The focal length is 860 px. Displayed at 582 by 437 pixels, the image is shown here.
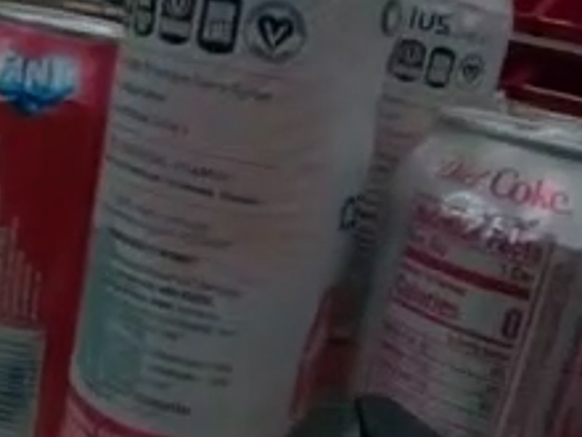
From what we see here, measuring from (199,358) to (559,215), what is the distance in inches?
2.99

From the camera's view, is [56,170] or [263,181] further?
[56,170]

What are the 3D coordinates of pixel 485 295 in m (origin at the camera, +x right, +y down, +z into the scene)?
(0.036, 0.014, 0.159)

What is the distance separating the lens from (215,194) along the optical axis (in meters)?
0.165

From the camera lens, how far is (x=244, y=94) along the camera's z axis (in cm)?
15.9

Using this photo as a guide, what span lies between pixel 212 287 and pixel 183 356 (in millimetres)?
16

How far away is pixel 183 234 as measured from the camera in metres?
0.168

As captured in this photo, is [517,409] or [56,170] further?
[56,170]

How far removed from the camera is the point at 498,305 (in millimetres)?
158

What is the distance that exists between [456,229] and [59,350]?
0.106 m

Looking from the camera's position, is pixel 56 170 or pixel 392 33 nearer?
pixel 392 33

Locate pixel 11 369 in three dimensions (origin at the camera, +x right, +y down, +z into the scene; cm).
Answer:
(-7.0, 3.8, 21.2)

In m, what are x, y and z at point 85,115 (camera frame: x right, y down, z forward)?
(-0.047, -0.023, 0.198)

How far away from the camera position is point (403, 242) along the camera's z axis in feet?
0.569

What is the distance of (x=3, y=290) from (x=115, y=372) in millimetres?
45

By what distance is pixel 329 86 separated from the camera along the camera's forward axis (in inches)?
6.41

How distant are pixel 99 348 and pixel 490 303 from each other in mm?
82

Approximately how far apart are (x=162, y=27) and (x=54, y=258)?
0.071m

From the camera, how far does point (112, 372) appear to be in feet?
0.588

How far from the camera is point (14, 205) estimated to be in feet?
0.661

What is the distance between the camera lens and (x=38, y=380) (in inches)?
8.37
